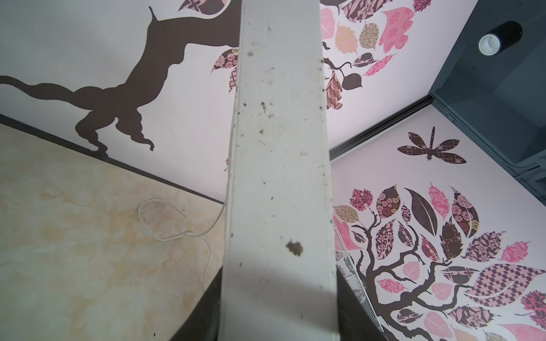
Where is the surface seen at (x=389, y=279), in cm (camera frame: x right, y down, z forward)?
(39.7, 34.7, 66.1)

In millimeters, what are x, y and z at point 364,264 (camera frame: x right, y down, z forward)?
(332, 316, 700)

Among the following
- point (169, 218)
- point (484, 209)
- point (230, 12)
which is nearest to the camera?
point (230, 12)

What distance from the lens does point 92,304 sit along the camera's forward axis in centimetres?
27.4

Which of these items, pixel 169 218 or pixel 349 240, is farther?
pixel 349 240

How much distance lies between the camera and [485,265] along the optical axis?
1.927 feet

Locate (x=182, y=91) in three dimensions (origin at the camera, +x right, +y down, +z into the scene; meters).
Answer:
(-0.184, -0.151, 0.388)

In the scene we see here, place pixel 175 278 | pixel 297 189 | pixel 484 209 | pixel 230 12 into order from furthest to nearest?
1. pixel 484 209
2. pixel 175 278
3. pixel 230 12
4. pixel 297 189

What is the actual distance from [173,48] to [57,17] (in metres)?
0.134

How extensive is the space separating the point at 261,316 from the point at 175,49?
0.389 m

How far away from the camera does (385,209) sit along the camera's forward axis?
0.729 meters

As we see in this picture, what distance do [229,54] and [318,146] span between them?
364 millimetres

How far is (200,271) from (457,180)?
0.885m

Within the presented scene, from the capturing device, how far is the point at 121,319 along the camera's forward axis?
0.298m

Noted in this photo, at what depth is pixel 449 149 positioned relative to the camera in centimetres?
71.5

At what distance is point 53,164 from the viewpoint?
302mm

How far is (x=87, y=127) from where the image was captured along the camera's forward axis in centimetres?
36.4

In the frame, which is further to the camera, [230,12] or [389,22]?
[389,22]

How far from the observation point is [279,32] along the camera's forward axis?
0.295ft

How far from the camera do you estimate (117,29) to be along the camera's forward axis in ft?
0.910

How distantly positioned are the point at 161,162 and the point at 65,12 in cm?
31.4

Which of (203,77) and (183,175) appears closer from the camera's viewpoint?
(203,77)

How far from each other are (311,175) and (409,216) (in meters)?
0.799
